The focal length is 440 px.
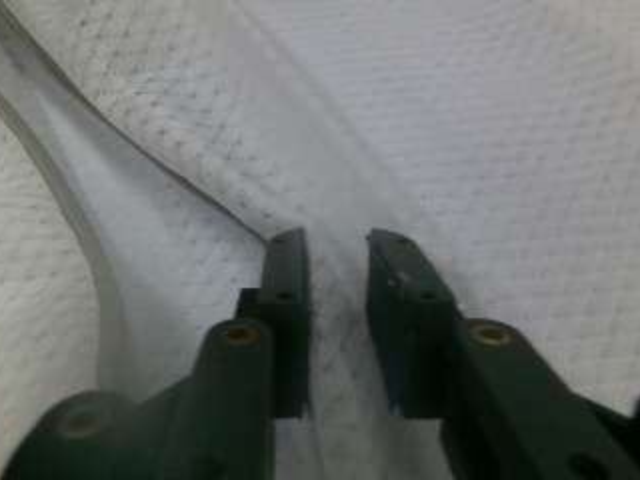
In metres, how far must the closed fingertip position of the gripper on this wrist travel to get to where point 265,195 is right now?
0.026

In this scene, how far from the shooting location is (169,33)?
155 mm

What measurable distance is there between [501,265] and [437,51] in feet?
0.288

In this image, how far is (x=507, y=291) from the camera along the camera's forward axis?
120mm

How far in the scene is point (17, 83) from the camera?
156mm

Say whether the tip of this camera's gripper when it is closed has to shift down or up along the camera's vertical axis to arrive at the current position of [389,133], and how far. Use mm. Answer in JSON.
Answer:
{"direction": "up", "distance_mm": 42}

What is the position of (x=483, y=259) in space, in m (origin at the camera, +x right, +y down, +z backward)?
(0.046, 0.005, -0.125)

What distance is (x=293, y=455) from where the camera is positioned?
8.3 centimetres

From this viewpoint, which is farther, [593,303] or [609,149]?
[609,149]

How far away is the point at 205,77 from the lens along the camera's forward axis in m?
0.147

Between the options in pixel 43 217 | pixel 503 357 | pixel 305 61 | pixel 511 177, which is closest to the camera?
pixel 503 357

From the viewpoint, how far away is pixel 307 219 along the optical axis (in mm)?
111

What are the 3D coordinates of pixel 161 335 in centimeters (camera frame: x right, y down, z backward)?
(-3.5, 2.1, -9.4)

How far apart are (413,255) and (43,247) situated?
93 mm

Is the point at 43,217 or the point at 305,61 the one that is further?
the point at 305,61

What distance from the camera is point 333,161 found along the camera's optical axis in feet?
0.407

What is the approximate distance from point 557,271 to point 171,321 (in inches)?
4.06

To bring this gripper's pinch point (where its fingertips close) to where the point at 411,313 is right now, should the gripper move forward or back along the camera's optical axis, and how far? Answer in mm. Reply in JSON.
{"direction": "back", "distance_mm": 39}

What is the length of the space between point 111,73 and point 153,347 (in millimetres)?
101

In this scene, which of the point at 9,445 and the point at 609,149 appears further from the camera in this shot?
the point at 609,149

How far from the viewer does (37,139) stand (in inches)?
5.43

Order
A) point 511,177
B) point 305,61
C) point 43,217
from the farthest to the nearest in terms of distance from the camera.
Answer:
point 305,61, point 511,177, point 43,217

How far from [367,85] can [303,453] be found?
121 mm

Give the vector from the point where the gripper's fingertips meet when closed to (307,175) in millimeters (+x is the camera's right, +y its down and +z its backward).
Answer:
(-7, -25, -9)

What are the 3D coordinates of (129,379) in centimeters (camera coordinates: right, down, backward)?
(-4.1, 3.0, -9.0)

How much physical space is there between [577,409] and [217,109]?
0.123m

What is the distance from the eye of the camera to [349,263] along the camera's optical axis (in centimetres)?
10.2
